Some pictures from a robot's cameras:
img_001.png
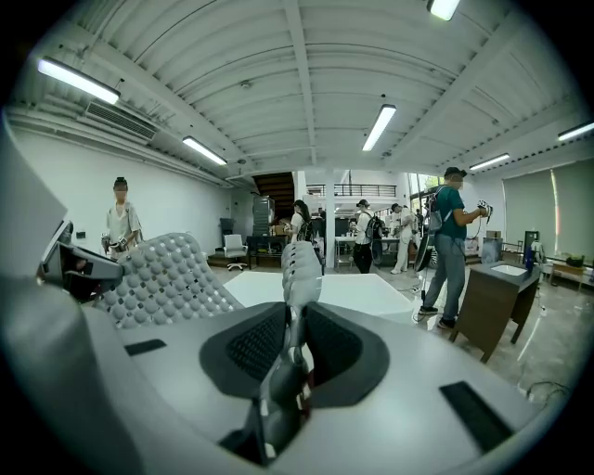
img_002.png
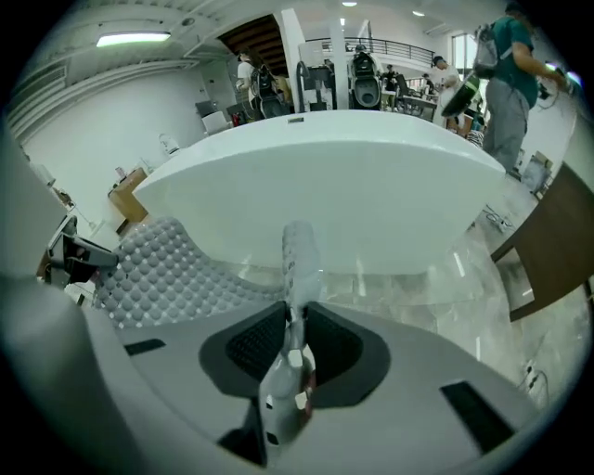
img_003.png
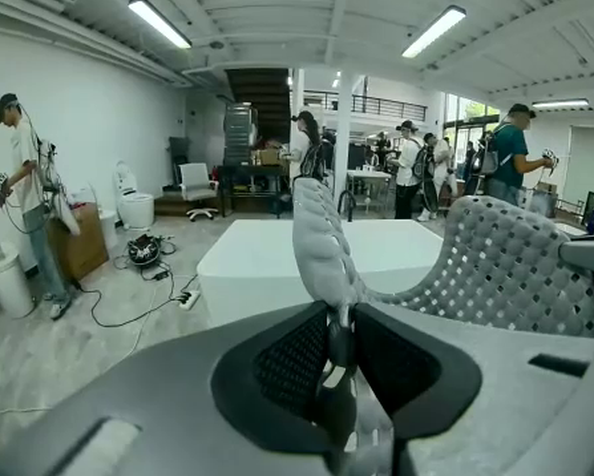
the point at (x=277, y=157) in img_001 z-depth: 3.58 metres
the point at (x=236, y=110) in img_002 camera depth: 2.19 metres
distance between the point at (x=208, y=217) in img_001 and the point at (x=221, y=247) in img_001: 1.24 metres
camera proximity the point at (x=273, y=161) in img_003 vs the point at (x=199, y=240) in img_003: the point at (x=199, y=240) in img_003
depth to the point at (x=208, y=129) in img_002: 2.29 metres
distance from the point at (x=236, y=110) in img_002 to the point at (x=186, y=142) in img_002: 1.80 metres
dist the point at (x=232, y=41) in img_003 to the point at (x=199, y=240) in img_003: 3.28 metres
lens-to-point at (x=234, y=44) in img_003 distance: 2.58 metres
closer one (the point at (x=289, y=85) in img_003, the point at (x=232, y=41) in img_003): the point at (x=232, y=41) in img_003
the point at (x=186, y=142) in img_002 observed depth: 2.77 metres
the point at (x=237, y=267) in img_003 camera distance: 0.97 metres
